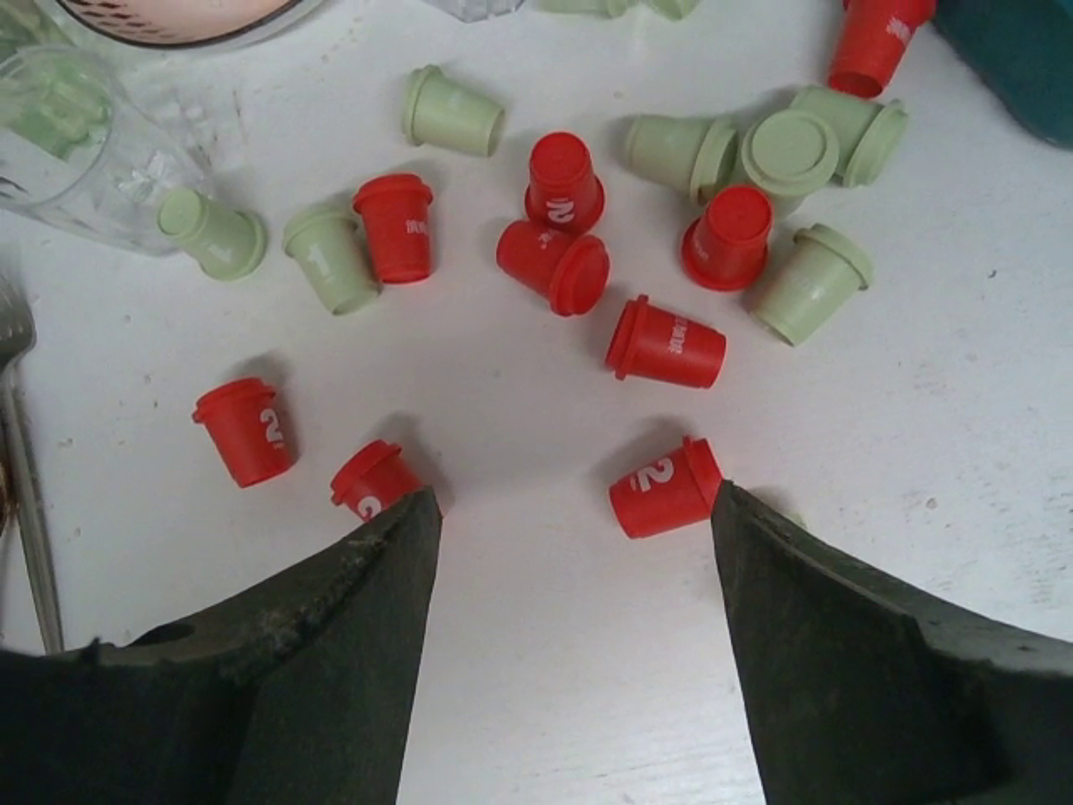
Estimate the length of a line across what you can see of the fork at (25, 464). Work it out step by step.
Physical span ≈ 18.6 cm
Edges: (9, 280), (42, 640)
Apparent span = sqrt((42 - 9)^2 + (640 - 280)^2) = 362 px
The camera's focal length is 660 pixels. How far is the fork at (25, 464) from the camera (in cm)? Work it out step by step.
Distance = focal length * physical span / apparent span = 660 * 18.6 / 362 = 33.9 cm
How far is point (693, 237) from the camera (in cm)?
27.4
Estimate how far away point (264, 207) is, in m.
0.333
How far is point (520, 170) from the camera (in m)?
0.314
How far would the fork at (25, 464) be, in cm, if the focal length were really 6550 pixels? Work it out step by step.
Distance = focal length * physical span / apparent span = 6550 * 18.6 / 362 = 336.5 cm
